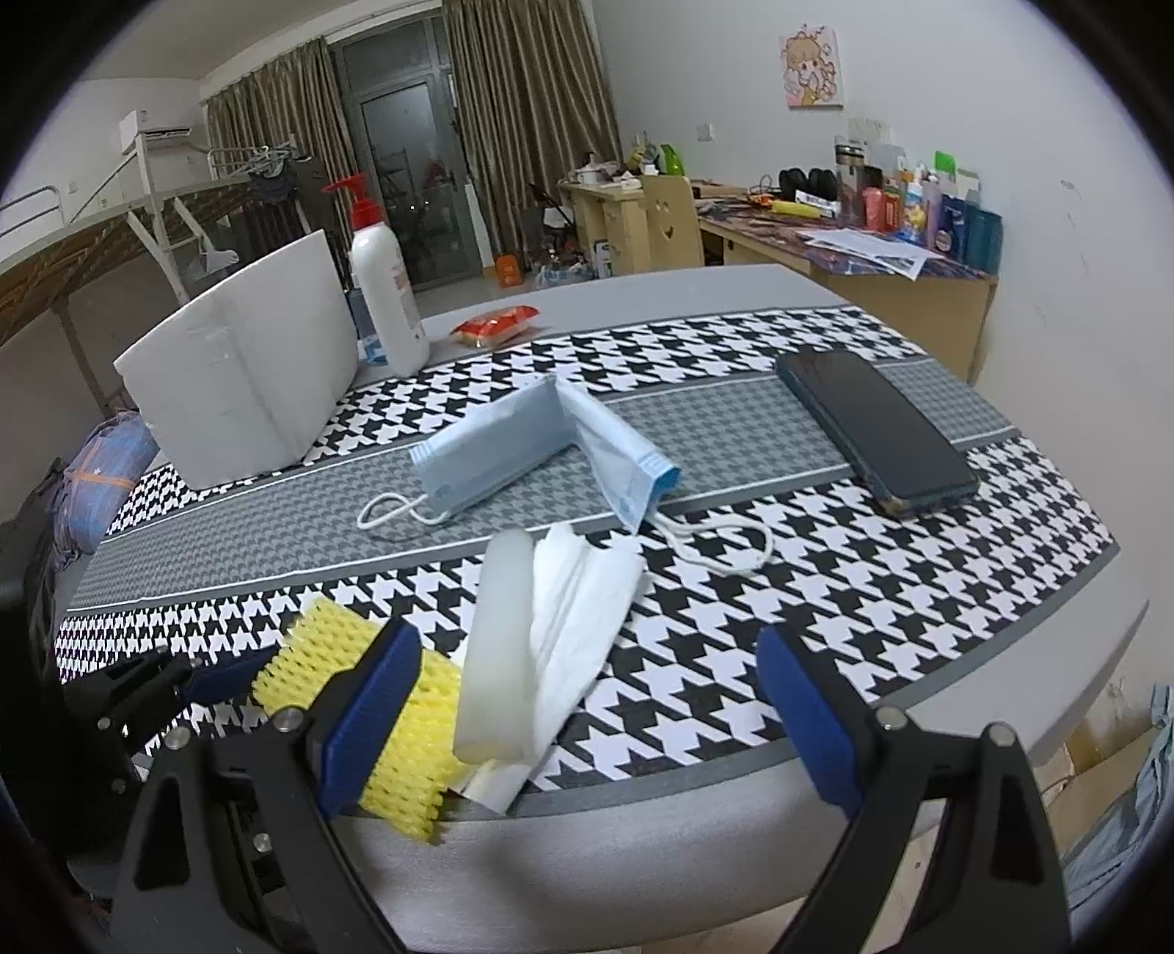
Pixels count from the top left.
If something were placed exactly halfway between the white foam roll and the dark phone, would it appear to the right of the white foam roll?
yes
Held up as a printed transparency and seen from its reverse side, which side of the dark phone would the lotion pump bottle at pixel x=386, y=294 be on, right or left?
right
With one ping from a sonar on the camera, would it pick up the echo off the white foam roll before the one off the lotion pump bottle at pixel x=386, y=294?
yes
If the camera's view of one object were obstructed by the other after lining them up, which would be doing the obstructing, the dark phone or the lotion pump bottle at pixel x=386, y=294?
the dark phone
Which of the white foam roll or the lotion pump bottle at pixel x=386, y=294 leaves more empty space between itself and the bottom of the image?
the lotion pump bottle
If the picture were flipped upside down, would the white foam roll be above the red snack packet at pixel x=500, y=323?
yes
